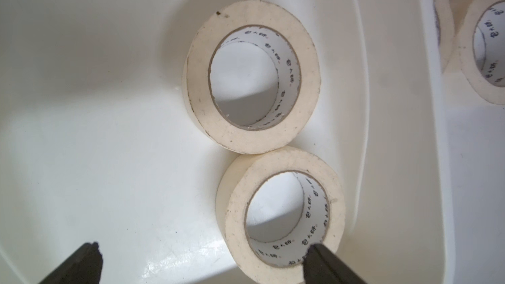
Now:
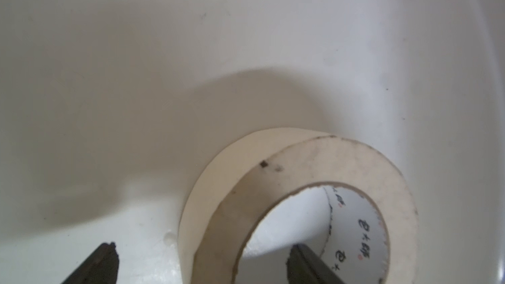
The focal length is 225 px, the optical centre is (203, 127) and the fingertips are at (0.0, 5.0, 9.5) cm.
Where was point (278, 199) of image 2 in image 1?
[227, 33]
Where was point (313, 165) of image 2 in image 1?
[245, 15]
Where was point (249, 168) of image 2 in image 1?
[211, 17]
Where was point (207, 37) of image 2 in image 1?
out of view
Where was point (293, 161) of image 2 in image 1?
[234, 12]
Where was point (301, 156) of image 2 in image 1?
[238, 9]
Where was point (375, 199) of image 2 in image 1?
[286, 36]
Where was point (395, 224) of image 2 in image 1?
[301, 52]
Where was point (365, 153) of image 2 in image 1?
[274, 9]
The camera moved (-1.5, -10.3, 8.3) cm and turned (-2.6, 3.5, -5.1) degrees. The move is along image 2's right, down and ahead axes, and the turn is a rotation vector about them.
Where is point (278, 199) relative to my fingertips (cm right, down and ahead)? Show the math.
Same point in image 1: (227, 33)
Lens distortion: small, but non-square pixels can throw off triangulation
Depth by eye ≈ 9.1 cm
Right of the camera ≈ 3.0 cm
Down from the camera ≈ 2.7 cm
Offset = (right, down, depth) − fingertips = (3.0, 2.7, 9.1) − (0.0, 5.0, 9.5) = (3.0, -2.3, -0.4) cm
Between the fingers? no
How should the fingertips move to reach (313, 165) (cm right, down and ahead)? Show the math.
Same point in image 1: (245, 15)
Lens distortion: small, but non-square pixels can throw off triangulation
Depth by eye ≈ 9.2 cm
Right of the camera ≈ 4.5 cm
Down from the camera ≈ 1.4 cm
Offset = (right, down, depth) − fingertips = (4.5, 1.4, 9.2) − (0.0, 5.0, 9.5) = (4.5, -3.6, -0.3) cm
Between the fingers? no
